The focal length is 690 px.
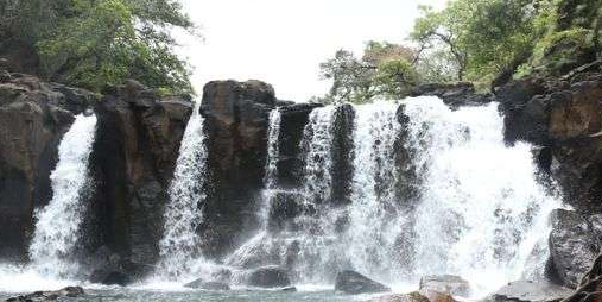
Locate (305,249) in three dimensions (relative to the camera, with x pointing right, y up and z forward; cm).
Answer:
(18, -347, 2437)

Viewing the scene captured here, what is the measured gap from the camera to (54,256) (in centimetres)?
2573

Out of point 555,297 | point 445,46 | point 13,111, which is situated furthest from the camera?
point 445,46

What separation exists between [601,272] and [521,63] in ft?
42.3

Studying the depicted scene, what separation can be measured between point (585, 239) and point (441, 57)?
32925mm

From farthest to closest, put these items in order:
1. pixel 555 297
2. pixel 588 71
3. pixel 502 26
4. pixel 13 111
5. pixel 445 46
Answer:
pixel 445 46 > pixel 502 26 > pixel 13 111 > pixel 588 71 > pixel 555 297

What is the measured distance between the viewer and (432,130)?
80.3 ft

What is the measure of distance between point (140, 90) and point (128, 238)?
5.66m

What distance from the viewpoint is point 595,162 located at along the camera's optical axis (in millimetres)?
19731

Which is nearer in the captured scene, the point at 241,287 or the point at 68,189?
the point at 241,287

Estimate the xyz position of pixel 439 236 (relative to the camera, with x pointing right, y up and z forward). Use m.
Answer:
(4.60, -2.81, 22.55)

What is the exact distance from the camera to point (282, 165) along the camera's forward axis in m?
26.6

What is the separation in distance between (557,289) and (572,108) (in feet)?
24.5

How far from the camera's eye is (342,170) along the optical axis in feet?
84.6

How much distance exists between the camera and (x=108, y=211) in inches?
1070

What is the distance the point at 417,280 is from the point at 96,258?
1208 cm

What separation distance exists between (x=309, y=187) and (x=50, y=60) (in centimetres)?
1681

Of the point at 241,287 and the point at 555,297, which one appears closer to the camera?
the point at 555,297

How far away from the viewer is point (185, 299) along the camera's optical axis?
59.8 feet

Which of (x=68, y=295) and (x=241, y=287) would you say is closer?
(x=68, y=295)

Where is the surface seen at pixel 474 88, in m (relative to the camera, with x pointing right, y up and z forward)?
(7.26, 2.61, 28.41)

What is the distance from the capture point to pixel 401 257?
22.9 metres

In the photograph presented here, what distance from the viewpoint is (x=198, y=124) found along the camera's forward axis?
27.0m
